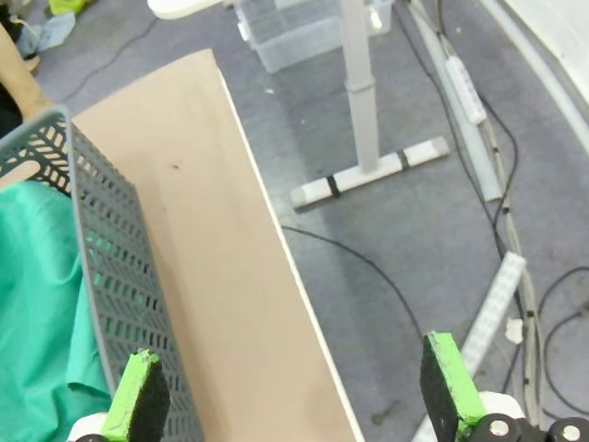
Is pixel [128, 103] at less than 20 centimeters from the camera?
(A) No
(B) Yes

(A) No

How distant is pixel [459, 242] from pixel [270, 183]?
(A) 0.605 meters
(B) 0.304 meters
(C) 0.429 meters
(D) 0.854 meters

(A) 0.605 meters

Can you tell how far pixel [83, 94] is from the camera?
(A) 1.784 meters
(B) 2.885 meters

(A) 1.784 meters

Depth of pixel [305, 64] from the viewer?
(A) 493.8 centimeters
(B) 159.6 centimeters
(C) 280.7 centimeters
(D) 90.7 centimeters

(B) 159.6 centimeters

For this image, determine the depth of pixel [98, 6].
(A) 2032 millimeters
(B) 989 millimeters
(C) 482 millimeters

(A) 2032 millimeters

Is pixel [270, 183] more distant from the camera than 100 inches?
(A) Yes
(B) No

(B) No

